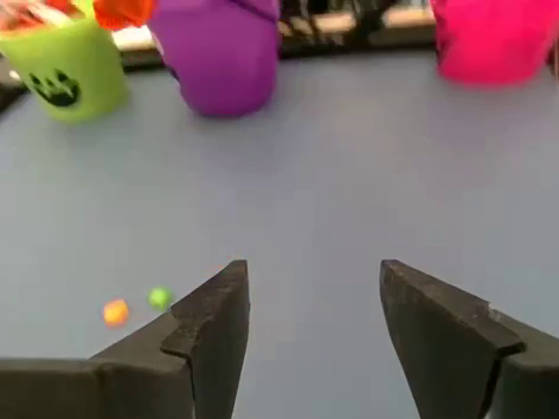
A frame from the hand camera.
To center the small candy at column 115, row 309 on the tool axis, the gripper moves 121 millimetres to the left and 92 millimetres down.
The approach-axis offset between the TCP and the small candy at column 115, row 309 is 126 millimetres.
